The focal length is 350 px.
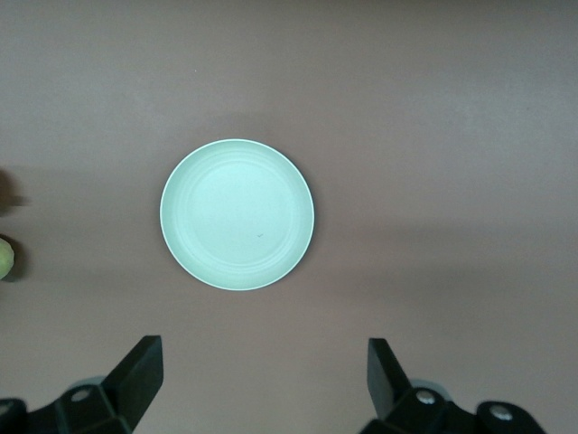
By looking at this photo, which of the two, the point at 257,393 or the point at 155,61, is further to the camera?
the point at 257,393

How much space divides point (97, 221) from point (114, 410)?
1.633 feet

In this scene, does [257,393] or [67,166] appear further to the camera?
[257,393]

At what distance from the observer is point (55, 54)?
49.6 cm

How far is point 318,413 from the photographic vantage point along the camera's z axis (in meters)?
0.60

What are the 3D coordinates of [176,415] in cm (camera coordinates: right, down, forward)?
(-19.8, 34.0, 59.9)

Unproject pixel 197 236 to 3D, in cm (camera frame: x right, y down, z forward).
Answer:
(-14.5, 2.8, 53.9)

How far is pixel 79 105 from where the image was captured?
509 millimetres

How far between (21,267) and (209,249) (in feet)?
1.00

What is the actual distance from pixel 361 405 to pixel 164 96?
59.2 centimetres

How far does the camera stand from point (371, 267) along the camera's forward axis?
1.819 feet

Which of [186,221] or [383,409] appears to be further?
[186,221]

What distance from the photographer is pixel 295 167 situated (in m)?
0.53

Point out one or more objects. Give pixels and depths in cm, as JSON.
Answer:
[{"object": "empty green plate", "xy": [237, 214], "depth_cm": 53.5}]

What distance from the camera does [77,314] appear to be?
22.31 inches

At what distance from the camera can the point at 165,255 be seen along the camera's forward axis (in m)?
0.55

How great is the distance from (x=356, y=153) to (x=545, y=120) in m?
0.29

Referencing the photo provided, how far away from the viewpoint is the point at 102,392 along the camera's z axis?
11.1 cm
